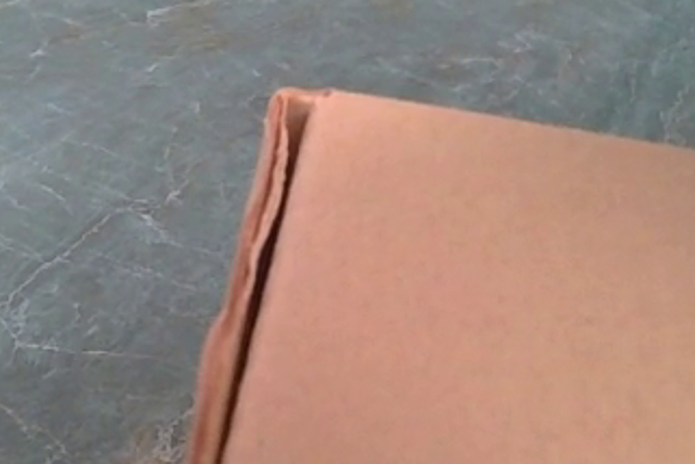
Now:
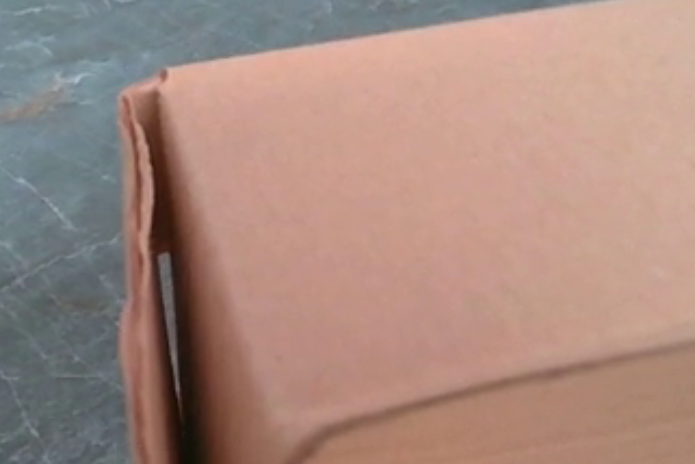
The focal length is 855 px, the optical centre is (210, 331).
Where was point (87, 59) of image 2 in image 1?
out of view
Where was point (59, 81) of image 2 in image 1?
out of view
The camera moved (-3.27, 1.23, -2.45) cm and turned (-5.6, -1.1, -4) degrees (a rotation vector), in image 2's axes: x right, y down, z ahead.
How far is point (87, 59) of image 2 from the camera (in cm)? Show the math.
Same point in image 1: out of view, so can't triangulate
Depth by eye ≈ 24.4 cm
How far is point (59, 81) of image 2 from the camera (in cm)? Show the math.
Same point in image 1: out of view, so can't triangulate
Depth by eye ≈ 23.5 cm
